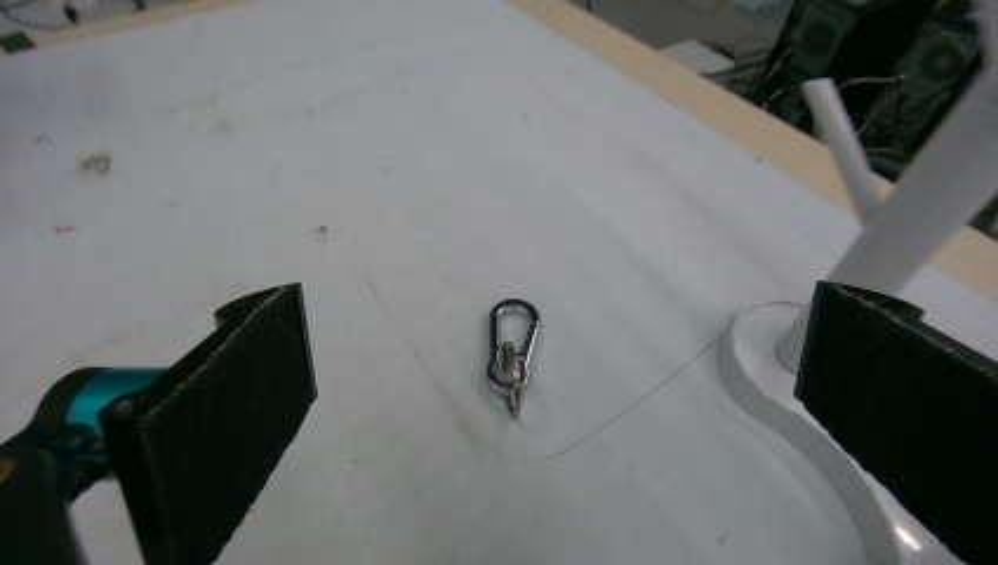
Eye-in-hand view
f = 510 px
### will need to grip the silver carabiner, how wide is it
[cm]
1.7

### Along the viewing direction, how far away is the silver carabiner? [cm]
21.2

